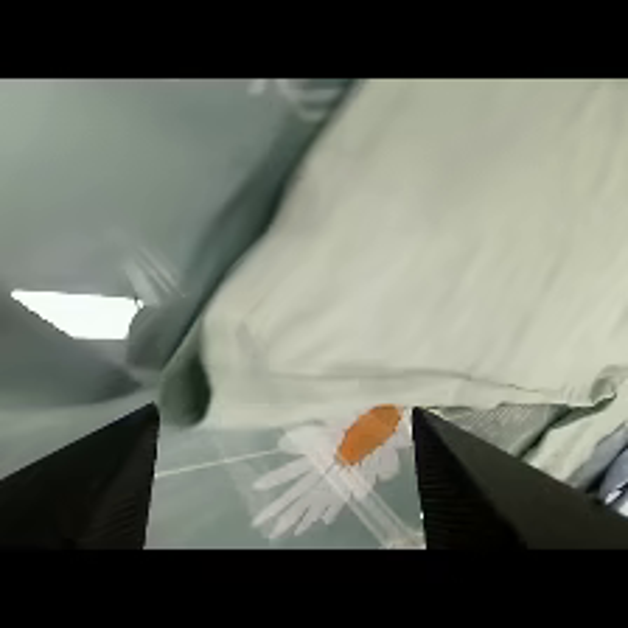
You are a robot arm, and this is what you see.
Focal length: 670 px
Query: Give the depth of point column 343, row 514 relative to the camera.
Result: Approx. 30.8 cm
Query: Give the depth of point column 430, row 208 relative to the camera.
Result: Approx. 19.7 cm
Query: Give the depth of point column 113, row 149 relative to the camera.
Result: Approx. 12.6 cm
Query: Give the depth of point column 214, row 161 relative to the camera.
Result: Approx. 14.1 cm
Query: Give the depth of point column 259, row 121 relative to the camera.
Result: Approx. 14.1 cm
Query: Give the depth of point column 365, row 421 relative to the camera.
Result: Approx. 26.2 cm
